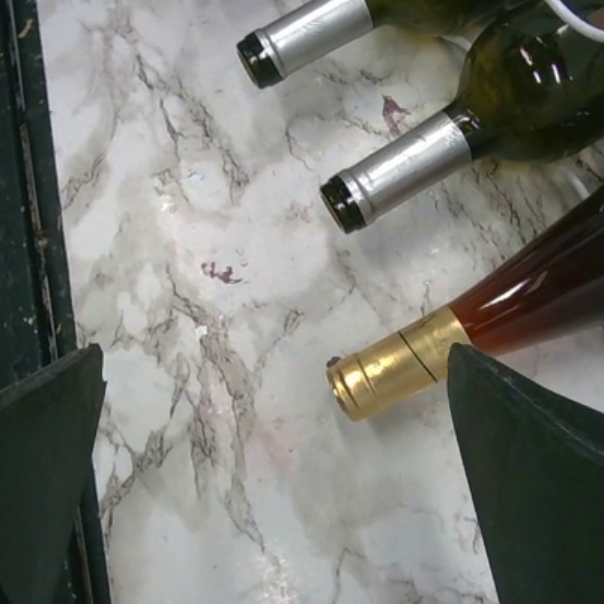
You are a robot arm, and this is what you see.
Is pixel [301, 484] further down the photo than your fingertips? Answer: Yes.
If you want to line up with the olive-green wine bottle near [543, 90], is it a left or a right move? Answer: For the olive-green wine bottle near [543, 90], it's right.
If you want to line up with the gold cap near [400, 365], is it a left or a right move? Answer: For the gold cap near [400, 365], it's right.
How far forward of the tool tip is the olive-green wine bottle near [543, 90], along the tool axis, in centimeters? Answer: 14.9 centimeters more.
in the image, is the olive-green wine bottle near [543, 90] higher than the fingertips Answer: Yes.
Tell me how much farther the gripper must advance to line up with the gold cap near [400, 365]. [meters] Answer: Close to 0.056 meters.
